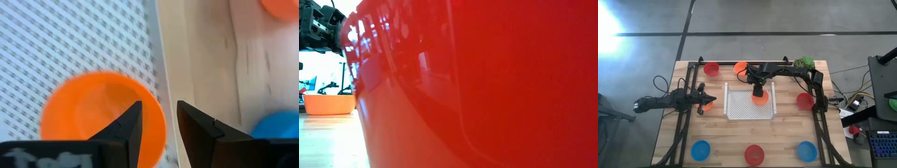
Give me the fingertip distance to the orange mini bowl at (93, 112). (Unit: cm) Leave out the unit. 10.5
